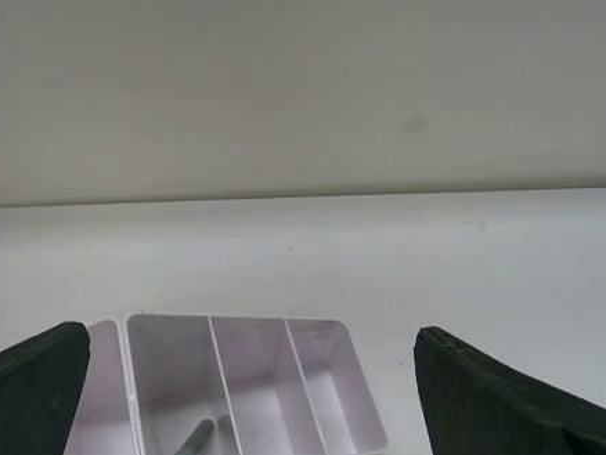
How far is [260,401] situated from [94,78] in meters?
0.265

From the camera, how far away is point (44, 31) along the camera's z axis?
0.350 metres

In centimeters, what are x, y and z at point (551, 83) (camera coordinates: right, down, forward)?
(20.4, -11.8, 46.8)

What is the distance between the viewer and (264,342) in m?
0.361

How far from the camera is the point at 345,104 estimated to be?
1.470 feet

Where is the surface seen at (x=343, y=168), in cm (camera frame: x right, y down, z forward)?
(3.7, -5.4, 51.0)

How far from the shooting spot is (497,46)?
0.427 metres

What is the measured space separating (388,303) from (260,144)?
0.175m

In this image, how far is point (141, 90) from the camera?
40.1cm

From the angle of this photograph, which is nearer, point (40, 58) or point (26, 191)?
point (40, 58)

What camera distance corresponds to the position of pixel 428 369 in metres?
0.136

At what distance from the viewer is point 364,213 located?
0.528m

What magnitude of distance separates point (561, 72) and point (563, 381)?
25.3cm

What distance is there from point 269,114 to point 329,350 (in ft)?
0.633

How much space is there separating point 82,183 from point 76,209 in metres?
0.029

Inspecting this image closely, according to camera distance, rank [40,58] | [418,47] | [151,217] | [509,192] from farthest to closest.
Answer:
[509,192] → [151,217] → [418,47] → [40,58]

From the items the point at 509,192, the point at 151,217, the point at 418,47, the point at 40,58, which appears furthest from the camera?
the point at 509,192

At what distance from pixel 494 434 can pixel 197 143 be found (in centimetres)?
39.3

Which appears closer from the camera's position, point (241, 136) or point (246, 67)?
point (246, 67)

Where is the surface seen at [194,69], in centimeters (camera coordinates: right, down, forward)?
(-7.9, -11.3, 39.5)

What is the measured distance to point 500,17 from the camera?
407mm

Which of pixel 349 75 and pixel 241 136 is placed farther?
pixel 241 136

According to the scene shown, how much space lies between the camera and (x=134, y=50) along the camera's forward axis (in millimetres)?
374
